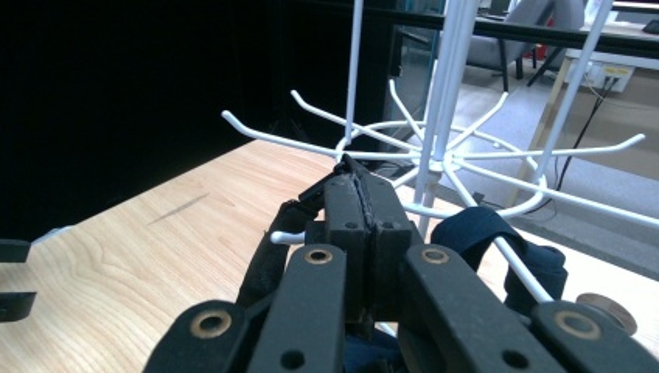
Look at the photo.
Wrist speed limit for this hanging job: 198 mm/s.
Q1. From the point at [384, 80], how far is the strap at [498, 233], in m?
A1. About 1.372 m apart.

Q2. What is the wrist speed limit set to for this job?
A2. 198 mm/s

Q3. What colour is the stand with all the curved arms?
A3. The stand is white.

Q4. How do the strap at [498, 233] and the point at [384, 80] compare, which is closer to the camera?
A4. The strap at [498, 233] sits closer.

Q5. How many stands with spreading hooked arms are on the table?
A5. There is one stand with hooked arms.

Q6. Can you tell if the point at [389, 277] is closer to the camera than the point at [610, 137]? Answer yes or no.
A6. yes

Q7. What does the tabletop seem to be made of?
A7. It seems to be made of light wood or a wood-look laminate.

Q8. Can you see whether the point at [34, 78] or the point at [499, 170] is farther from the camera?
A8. That would be the point at [499, 170].

